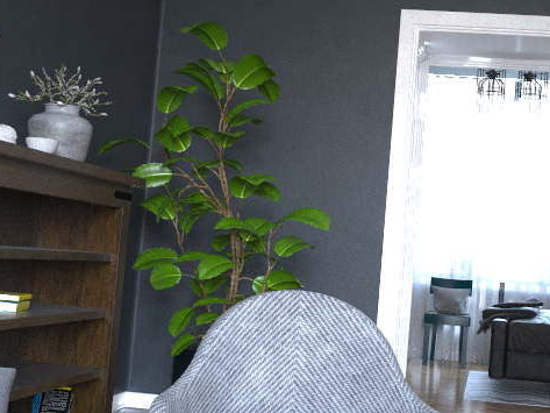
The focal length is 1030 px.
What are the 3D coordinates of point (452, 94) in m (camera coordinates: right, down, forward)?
(1.75, -1.10, 10.05)

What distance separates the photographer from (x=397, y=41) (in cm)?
560

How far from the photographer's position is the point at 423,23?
18.2 feet

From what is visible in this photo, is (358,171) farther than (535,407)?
No

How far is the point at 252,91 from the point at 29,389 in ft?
8.35

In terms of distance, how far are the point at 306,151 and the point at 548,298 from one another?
16.0 ft

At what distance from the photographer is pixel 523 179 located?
981 cm

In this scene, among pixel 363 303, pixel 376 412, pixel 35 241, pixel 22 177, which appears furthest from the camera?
pixel 363 303

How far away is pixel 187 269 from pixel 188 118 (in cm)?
84

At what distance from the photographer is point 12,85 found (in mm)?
4229

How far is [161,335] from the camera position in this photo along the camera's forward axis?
577cm

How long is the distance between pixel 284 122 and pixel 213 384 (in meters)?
3.45

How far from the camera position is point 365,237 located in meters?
5.57

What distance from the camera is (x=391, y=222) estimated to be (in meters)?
5.51

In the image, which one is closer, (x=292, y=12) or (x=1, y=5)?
(x=1, y=5)

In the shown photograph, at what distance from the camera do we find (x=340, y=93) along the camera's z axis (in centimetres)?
565

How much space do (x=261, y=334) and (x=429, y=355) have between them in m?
7.72

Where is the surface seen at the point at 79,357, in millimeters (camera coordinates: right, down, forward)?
(-808, 630, 4386)

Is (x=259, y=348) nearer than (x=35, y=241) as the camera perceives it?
Yes

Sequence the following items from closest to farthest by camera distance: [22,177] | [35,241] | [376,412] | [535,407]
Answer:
1. [376,412]
2. [22,177]
3. [35,241]
4. [535,407]

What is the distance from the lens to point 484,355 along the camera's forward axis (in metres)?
9.79

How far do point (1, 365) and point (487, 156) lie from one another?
6600 millimetres

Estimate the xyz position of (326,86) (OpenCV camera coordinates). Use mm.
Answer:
(283, -659, 5666)
